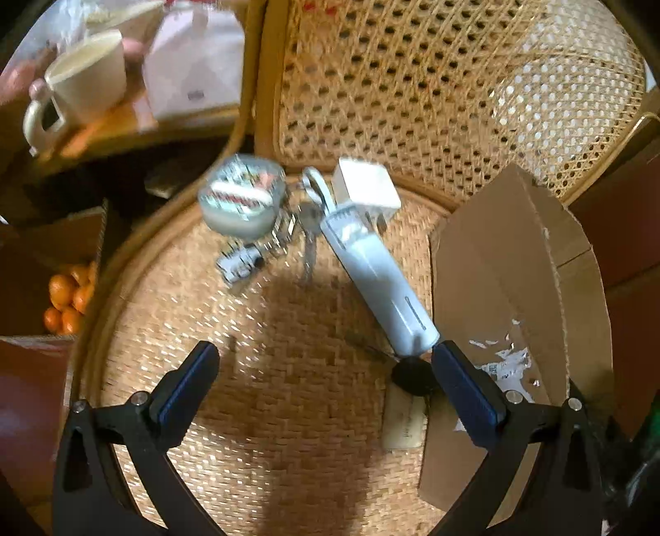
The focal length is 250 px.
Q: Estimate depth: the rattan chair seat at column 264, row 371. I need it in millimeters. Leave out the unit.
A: 139
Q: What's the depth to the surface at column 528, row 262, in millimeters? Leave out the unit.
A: 109
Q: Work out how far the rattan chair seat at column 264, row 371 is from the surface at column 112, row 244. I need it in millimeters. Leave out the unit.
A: 316
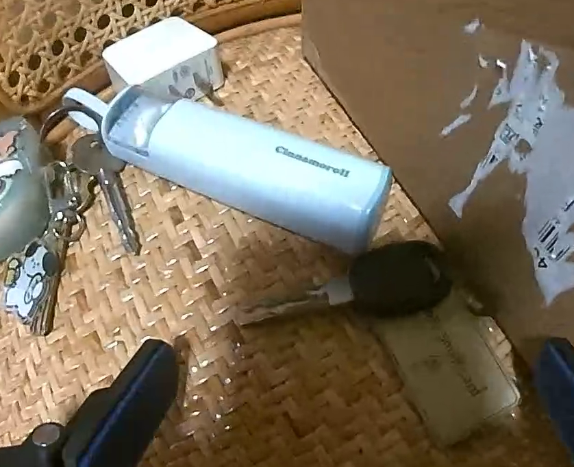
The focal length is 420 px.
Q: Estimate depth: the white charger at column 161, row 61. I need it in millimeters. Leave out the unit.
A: 172
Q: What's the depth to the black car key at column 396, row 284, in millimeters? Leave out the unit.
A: 125
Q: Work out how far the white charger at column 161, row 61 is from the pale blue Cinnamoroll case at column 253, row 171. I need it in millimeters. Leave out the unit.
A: 84
